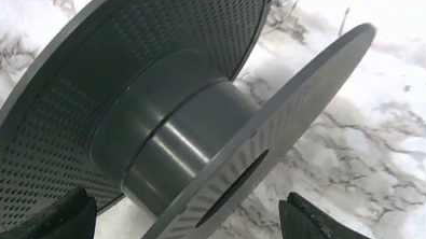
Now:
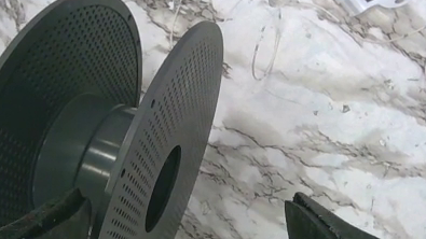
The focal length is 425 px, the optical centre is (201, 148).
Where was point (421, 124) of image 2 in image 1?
out of view
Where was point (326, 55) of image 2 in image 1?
[424, 18]
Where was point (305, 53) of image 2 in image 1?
[398, 15]
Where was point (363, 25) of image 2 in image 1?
out of view
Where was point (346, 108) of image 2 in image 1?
out of view
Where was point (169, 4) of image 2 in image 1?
out of view
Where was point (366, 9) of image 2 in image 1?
out of view
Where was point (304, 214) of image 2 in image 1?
on the gripper
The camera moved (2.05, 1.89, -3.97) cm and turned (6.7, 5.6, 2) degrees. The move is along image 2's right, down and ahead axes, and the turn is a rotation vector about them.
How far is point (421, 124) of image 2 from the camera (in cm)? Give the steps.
In image 1: out of view, so can't triangulate
Depth ≈ 35.4 cm
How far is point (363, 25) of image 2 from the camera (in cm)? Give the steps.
In image 1: out of view, so can't triangulate
Depth ≈ 38.0 cm
